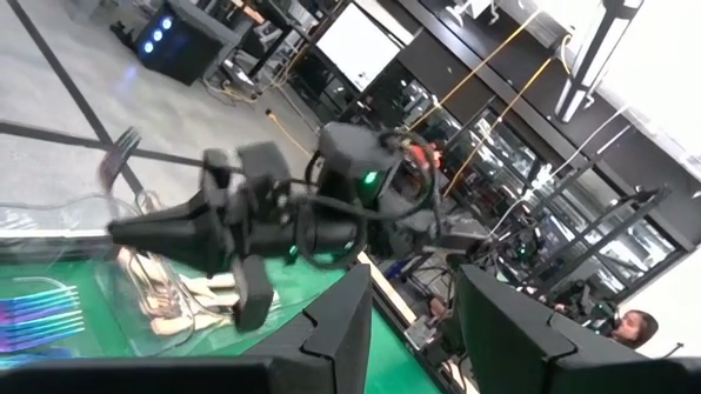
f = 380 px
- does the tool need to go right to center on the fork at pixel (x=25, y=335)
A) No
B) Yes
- A
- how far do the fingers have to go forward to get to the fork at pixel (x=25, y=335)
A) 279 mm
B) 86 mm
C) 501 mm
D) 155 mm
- D
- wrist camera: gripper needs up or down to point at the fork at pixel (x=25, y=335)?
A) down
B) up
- A
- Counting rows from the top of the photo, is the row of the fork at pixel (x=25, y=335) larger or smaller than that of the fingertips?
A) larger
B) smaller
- A
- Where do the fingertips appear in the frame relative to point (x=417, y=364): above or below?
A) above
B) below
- A
